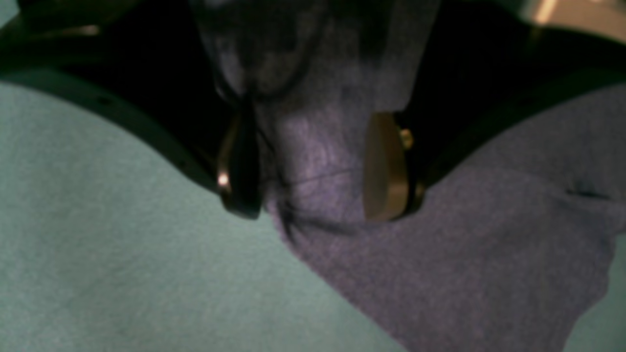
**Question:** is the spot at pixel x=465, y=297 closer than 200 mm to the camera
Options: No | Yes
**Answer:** Yes

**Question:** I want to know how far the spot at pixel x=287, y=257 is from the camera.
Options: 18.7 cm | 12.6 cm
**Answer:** 12.6 cm

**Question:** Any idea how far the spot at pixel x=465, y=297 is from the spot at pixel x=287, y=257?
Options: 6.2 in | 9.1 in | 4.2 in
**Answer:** 4.2 in

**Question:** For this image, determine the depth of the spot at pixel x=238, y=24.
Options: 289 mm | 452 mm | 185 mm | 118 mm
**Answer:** 118 mm

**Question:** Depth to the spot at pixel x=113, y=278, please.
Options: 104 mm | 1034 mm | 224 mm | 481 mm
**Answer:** 104 mm

